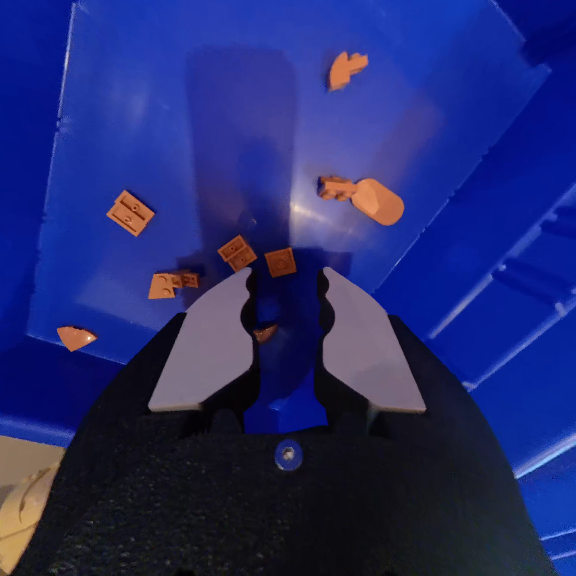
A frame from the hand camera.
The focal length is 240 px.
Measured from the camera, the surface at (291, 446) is 2 in away.
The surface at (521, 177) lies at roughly 4 in from the camera.
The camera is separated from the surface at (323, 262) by 6 in.
